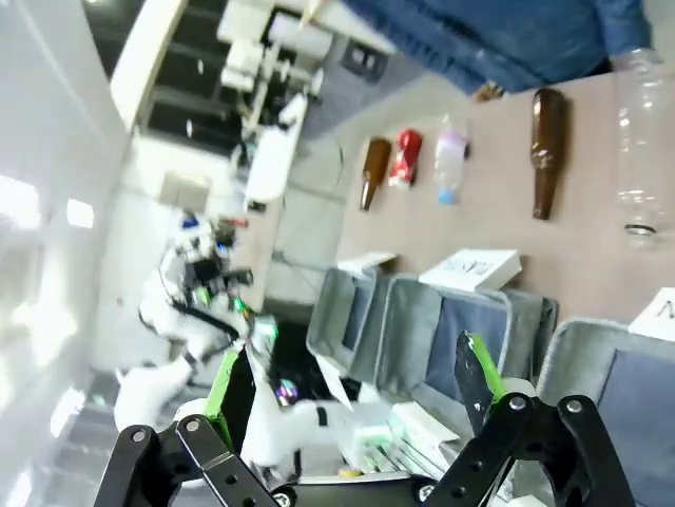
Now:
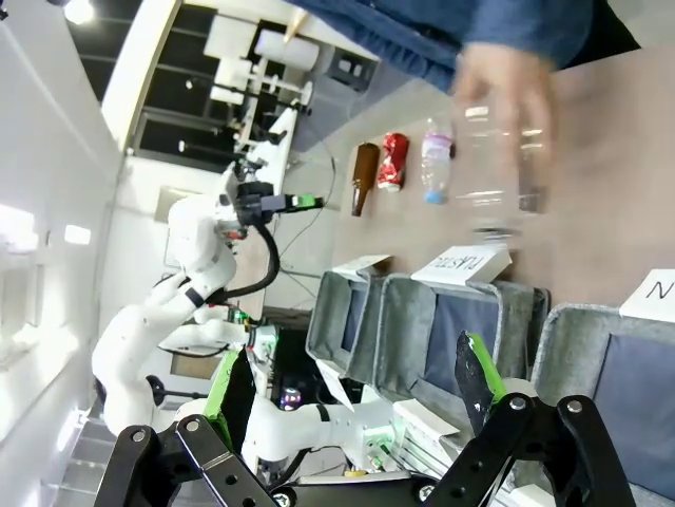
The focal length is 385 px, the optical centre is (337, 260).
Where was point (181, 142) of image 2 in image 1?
[189, 123]
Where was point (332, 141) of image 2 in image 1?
[341, 131]
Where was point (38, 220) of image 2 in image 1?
[42, 198]
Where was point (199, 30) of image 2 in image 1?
[213, 10]
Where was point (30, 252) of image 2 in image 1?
[31, 233]
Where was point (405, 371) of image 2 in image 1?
[407, 373]
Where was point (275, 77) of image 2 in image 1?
[287, 64]
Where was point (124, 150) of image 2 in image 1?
[131, 131]
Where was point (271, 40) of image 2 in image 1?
[285, 26]
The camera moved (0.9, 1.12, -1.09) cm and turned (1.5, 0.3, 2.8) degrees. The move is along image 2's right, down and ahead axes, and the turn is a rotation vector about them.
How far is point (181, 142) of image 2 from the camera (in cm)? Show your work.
Same point in image 1: (189, 123)
Lens distortion: too large to triangulate
Depth ≈ 529.9 cm
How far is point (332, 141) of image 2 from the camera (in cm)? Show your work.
Same point in image 1: (341, 131)
Lens distortion: small
Corrected for the turn = (341, 131) rotated by (-1.5, -0.3, -2.8) degrees = (333, 142)
Disparity in x = 333 - 332 = 1 px, too small to triangulate
Depth ≈ 365.5 cm
